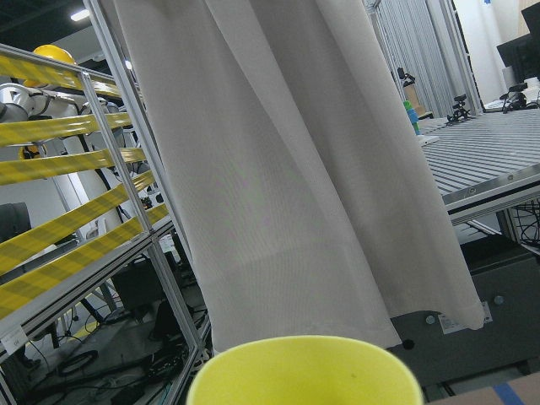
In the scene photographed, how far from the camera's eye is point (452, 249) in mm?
742

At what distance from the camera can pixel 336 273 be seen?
0.809 metres

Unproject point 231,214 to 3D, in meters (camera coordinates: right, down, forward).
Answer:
(-0.082, 0.023, 0.836)

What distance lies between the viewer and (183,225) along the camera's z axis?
0.830 m

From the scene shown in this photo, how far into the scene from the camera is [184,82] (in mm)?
800

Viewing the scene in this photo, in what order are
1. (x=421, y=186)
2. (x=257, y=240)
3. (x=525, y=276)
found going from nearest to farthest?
(x=421, y=186) < (x=257, y=240) < (x=525, y=276)

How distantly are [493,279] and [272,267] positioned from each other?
2.099 ft

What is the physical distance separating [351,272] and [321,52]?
1.432 ft

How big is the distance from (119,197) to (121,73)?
48.72 inches

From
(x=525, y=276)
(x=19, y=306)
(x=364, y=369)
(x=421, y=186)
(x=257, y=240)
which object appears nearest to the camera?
(x=364, y=369)

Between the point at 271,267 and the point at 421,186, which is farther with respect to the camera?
the point at 271,267

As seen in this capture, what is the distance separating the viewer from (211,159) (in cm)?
82.4

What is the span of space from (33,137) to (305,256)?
1287mm

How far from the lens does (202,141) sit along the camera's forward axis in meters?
0.818

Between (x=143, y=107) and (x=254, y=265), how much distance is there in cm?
41.9

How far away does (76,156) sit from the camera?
68.66 inches

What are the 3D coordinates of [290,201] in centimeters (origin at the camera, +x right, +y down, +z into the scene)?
(4.3, -0.6, 81.1)

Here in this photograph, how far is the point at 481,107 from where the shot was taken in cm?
185.4

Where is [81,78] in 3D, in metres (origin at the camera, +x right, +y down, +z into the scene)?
(-0.964, -0.645, 1.999)

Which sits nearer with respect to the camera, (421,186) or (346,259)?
(421,186)

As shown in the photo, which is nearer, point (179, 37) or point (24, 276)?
point (179, 37)

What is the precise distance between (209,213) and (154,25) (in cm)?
39.6

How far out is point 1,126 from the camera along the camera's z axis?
140.9 centimetres
